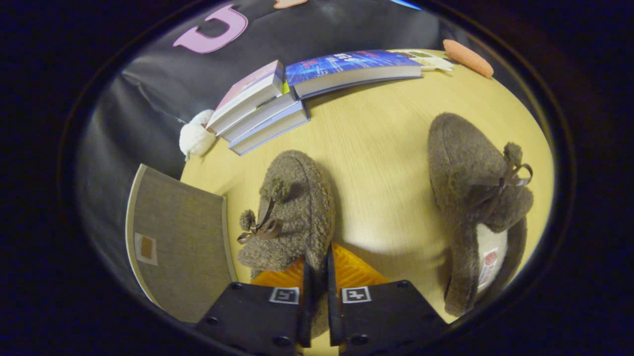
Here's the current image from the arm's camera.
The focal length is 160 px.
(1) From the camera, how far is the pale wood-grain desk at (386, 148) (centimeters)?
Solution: 18.5 cm
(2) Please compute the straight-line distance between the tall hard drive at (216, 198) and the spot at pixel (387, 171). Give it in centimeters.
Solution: I can't see the tall hard drive here.
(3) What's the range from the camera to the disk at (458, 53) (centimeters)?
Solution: I can't tell, because I don't see any disk.
